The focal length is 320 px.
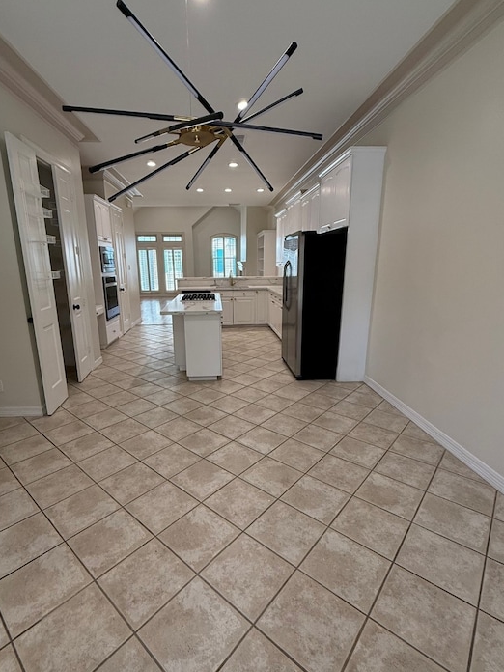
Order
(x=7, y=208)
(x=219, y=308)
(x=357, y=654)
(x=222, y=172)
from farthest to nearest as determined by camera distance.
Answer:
(x=222, y=172) → (x=219, y=308) → (x=7, y=208) → (x=357, y=654)

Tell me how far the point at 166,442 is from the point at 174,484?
1.73ft

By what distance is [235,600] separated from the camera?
1331 millimetres

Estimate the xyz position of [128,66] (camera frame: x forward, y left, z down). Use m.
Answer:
(2.58, 1.01, -2.19)

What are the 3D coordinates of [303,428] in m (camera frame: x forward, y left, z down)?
(2.77, -0.44, 0.81)

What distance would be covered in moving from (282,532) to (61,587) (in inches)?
42.5

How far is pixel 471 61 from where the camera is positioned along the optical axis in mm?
2252

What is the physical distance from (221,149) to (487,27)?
10.0ft

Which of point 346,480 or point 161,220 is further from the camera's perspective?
point 161,220

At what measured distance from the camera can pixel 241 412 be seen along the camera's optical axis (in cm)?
304

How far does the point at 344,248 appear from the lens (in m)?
3.53

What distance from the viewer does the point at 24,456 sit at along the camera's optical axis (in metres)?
2.29

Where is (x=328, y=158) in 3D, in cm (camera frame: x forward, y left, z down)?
(453, -104, -244)

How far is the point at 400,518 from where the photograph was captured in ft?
5.96

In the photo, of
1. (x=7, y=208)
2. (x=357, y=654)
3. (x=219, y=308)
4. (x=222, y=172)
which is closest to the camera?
(x=357, y=654)

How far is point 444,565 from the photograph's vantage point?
1.55m

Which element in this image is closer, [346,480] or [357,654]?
[357,654]

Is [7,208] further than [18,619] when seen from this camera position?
Yes

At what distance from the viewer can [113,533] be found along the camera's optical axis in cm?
164

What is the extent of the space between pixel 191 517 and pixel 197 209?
10.8 m

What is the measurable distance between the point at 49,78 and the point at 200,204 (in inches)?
273

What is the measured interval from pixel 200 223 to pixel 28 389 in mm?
9411

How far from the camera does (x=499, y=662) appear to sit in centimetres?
117
